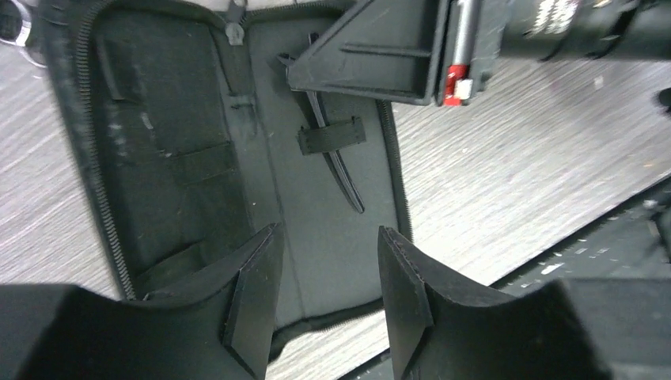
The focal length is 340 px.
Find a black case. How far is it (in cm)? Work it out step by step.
Pixel: (187, 118)
Opposite edges: (89, 199), (390, 107)
Size in pixels = sqrt((390 - 89)^2 + (199 - 107)^2) = 315 px
Real size ≈ 17.5 cm
Distance = focal length * real size / size in pixels = 340 * 17.5 / 315 = 18.9 cm
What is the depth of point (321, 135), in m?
0.223
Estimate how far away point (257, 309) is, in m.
0.101
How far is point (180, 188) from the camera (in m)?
0.184
